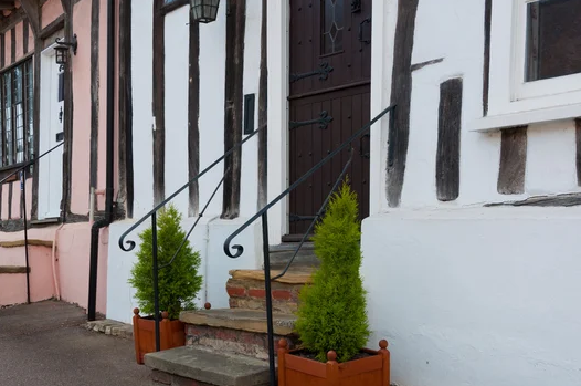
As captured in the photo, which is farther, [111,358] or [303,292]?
[111,358]

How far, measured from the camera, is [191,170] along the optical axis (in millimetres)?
5856

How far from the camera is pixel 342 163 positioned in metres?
4.79

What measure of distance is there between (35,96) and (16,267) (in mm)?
2439

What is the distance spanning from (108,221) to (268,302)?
366cm

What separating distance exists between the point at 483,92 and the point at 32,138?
23.7ft

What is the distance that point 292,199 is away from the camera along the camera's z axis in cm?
513

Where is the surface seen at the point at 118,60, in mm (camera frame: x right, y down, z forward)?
(-1742, -1344, 6810)

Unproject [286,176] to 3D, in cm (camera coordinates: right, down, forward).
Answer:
(-3, -12, 503)

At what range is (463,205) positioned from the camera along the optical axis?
11.8 feet

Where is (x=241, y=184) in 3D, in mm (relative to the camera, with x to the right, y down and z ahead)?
(-390, -70, 5337)

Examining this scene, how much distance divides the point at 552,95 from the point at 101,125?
5067 mm

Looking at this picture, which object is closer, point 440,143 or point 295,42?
point 440,143

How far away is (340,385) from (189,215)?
293cm

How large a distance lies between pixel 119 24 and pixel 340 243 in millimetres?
4376

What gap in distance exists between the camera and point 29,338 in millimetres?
5954

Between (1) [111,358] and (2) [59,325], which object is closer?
(1) [111,358]

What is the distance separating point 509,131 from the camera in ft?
11.1

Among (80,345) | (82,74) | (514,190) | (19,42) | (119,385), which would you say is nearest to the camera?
(514,190)

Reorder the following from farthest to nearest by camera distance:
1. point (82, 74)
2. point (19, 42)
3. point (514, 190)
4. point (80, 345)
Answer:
1. point (19, 42)
2. point (82, 74)
3. point (80, 345)
4. point (514, 190)

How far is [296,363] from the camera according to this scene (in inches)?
135

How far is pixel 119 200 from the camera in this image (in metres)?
6.78

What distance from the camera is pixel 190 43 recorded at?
5.88 metres
